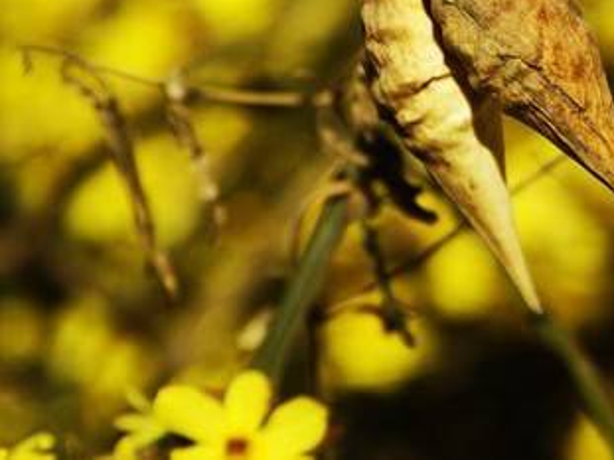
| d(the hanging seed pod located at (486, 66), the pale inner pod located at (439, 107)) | 1.1 centimeters. |
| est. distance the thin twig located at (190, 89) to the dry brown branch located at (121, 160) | 2.2 centimeters. |
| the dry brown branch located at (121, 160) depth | 47.7 centimeters. |
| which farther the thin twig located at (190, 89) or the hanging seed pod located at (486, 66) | The thin twig. |
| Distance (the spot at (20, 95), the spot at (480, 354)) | 11.8 centimeters. |
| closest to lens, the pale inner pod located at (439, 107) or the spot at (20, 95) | The pale inner pod located at (439, 107). |
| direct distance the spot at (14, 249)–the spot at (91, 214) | 2.5 centimeters. |
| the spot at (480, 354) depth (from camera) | 65.3 centimeters. |
